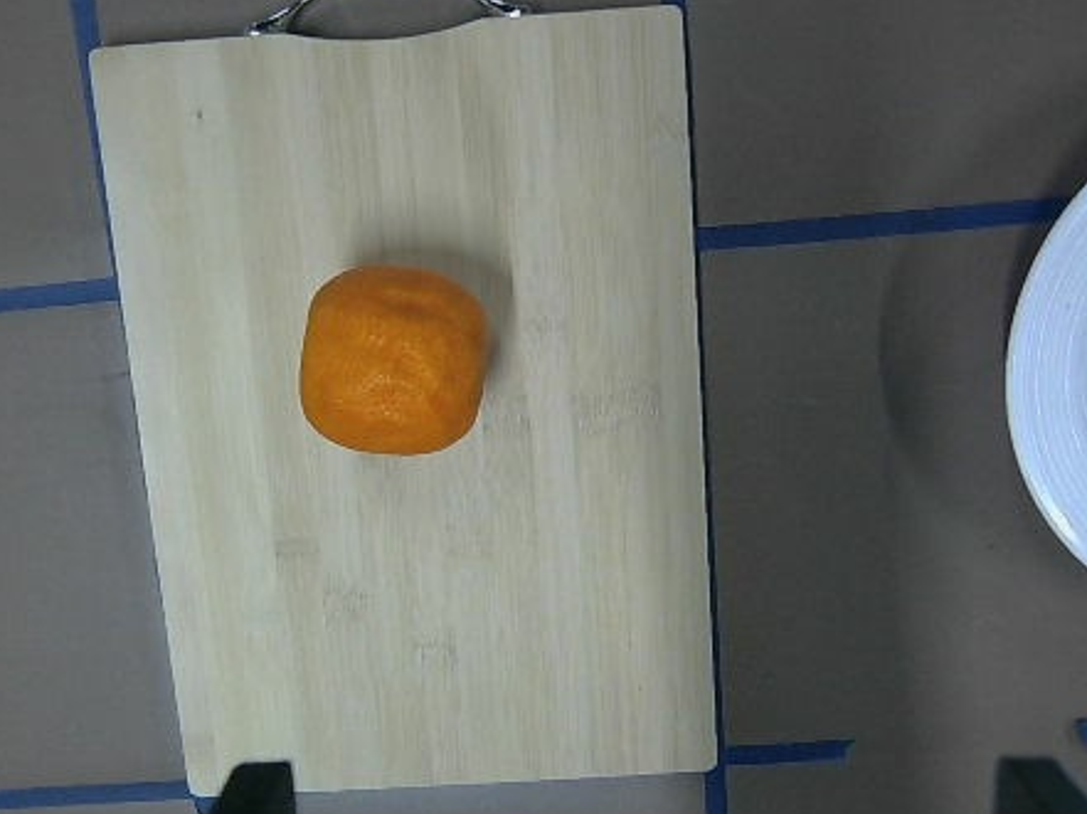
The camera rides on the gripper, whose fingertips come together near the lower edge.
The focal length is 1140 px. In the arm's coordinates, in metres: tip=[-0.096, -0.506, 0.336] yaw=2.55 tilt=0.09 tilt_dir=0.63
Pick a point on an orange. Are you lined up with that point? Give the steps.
Orange: at (398, 356)
Spot straight below the gripper: (599, 370)
Error right in the picture ≈ -0.075 m
Error up in the picture ≈ 0.017 m
Picture right, in the arm's axes = (cos(yaw), sin(yaw)) = (cos(2.55), sin(2.55)) = (-0.830, 0.558)
Picture up, in the arm's axes = (-sin(yaw), cos(yaw)) = (-0.558, -0.830)
Move = error right · picture right + error up · picture up = -0.075 · (-0.830, 0.558) + 0.017 · (-0.558, -0.830) = (0.053, -0.056) m
Goal = tip + move = (-0.096, -0.506) + (0.053, -0.056) = (-0.043, -0.562) m
Distance to move = √(0.053² + (-0.056)²) = 0.077 m
Lined up (within 0.02 m)? 0.077 ≥ 0.02, so no
